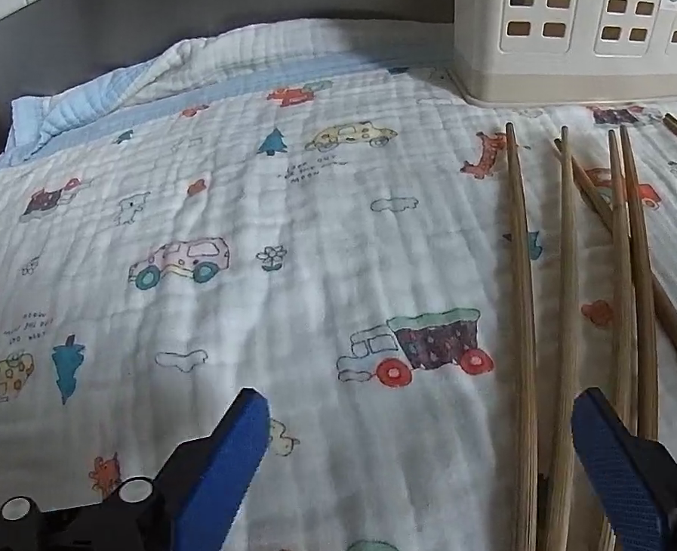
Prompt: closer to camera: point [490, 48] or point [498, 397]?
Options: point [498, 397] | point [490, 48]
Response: point [498, 397]

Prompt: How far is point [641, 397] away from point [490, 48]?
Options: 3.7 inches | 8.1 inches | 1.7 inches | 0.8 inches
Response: 8.1 inches

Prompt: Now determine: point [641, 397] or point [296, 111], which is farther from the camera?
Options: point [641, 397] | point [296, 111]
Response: point [296, 111]

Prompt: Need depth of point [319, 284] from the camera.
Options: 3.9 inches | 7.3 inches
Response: 7.3 inches

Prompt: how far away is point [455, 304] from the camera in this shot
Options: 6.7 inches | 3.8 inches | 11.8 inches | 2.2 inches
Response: 6.7 inches

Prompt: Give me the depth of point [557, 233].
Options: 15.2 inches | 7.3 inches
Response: 7.3 inches

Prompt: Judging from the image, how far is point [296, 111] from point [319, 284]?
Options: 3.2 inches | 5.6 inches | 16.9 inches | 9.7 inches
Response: 5.6 inches

